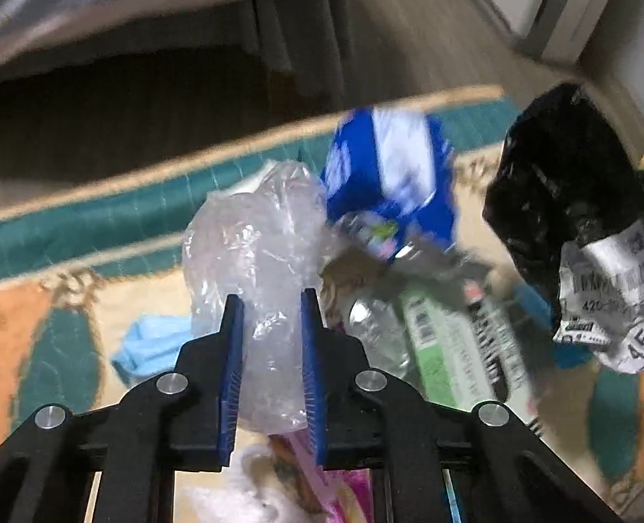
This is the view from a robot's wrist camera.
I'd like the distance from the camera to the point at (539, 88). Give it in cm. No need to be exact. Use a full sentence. The point at (539, 88) sits 74cm from the camera.
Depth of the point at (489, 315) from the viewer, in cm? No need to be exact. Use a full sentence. In camera coordinates, the point at (489, 315) has a depth of 23cm.
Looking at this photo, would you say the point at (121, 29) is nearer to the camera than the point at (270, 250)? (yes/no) No.
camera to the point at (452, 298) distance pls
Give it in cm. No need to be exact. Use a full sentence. Relative to the camera, the point at (452, 298) sits at a depth of 22cm.
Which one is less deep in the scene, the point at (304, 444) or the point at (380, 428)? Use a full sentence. Of the two, the point at (304, 444) and the point at (380, 428), the one nearest the camera is the point at (380, 428).
